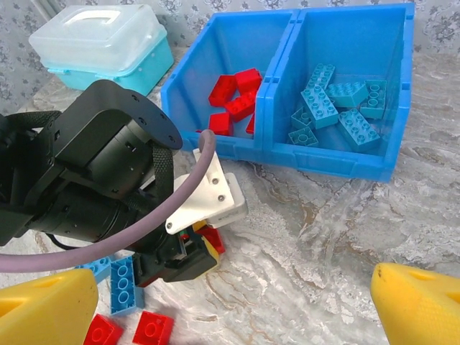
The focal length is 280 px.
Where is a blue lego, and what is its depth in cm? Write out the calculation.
Position in the image: (356, 131)
Edges: (344, 111), (369, 148)
Span in pixels = √((369 - 344)² + (148 - 111)²) = 45 px
Real span ≈ 6.5 cm
Depth = focal length · real span / span in pixels = 280 · 6.5 / 45 = 40.4 cm
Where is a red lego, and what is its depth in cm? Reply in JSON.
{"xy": [154, 330], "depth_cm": 30.0}
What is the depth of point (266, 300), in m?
0.31
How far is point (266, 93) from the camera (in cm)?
33.6
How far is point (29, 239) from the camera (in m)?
0.43
